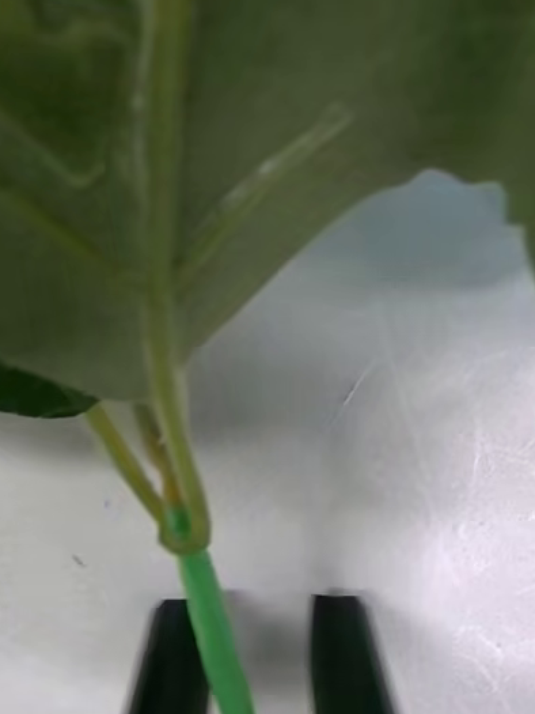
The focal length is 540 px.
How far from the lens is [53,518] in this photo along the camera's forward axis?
102 millimetres

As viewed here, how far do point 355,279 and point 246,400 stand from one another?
2.8 cm

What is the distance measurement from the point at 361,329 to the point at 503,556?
0.048m

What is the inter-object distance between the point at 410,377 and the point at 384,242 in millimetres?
23

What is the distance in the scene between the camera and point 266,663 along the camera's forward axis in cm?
10.3

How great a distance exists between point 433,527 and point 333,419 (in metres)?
0.026

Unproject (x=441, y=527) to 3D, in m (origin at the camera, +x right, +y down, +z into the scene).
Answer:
(0.031, 0.030, 0.096)

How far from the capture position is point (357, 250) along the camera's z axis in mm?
90

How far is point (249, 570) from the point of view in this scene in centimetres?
10.0

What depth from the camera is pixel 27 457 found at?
10.1 centimetres

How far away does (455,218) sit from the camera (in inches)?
3.45

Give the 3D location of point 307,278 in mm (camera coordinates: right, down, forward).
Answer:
(7, -13, 91)

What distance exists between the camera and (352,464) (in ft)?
0.312

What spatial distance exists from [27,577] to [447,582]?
81mm

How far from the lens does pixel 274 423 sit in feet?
0.312

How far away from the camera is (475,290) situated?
0.290 ft

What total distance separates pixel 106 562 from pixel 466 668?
70 millimetres

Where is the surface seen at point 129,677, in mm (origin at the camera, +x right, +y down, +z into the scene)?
(-28, 65, 107)
